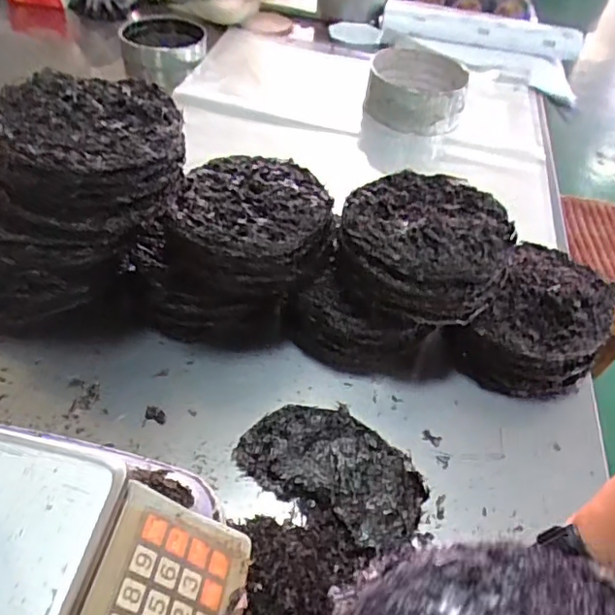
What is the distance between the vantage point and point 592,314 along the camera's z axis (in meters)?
0.715

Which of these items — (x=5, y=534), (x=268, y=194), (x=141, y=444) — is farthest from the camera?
(x=268, y=194)

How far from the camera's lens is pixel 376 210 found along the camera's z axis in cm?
69.1

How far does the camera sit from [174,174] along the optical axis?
63.8 centimetres

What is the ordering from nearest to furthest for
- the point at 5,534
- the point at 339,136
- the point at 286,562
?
the point at 5,534
the point at 286,562
the point at 339,136

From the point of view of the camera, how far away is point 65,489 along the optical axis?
302 mm

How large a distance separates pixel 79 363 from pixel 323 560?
14.28 inches

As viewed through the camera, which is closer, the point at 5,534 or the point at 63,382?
the point at 5,534

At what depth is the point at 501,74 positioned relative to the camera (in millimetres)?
1422

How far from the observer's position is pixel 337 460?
61.2 cm

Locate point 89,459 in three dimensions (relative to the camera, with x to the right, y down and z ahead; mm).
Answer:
(-124, 86, 323)

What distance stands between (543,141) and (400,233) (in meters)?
0.772

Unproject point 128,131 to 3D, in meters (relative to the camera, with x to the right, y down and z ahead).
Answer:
(-0.190, -0.187, 0.600)

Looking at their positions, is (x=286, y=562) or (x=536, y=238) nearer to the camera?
(x=286, y=562)

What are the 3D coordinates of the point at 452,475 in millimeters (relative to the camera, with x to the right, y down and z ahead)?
(161, 187, 630)

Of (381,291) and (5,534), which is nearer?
(5,534)

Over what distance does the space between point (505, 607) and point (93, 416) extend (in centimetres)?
51.5

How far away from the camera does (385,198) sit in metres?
0.701

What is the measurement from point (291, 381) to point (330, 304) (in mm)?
106

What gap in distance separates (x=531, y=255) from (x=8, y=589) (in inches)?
27.83

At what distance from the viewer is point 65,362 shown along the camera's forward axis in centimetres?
67.7

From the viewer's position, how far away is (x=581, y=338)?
68.7cm

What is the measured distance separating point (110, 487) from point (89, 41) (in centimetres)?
147.7
